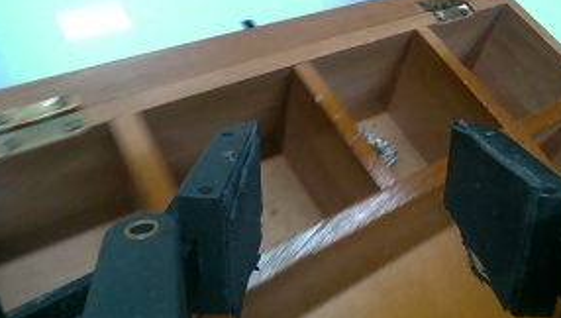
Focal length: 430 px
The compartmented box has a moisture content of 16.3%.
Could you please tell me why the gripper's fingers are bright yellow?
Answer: The gripper's fingers are actually a dark, blackish colour rather than bright yellow.
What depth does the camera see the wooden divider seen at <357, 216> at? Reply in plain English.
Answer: The wooden divider seen at <357, 216> appears at a camera distance of 12.8 cm.
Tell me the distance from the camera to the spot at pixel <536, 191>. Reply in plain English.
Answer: In this image, the depth of the spot at pixel <536, 191> is roughly 6.8 cm.
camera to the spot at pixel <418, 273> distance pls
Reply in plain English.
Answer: The depth at the spot at pixel <418, 273> is 17.5 cm.
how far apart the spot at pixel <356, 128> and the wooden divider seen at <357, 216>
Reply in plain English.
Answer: The straight-line distance between the spot at pixel <356, 128> and the wooden divider seen at <357, 216> is 3.2 cm.
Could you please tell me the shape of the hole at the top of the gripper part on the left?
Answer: The hole is round.
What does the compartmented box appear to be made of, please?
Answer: The box appears to be made of wood.
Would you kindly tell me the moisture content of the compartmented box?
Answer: The moisture content of the compartmented box is 16.3%.
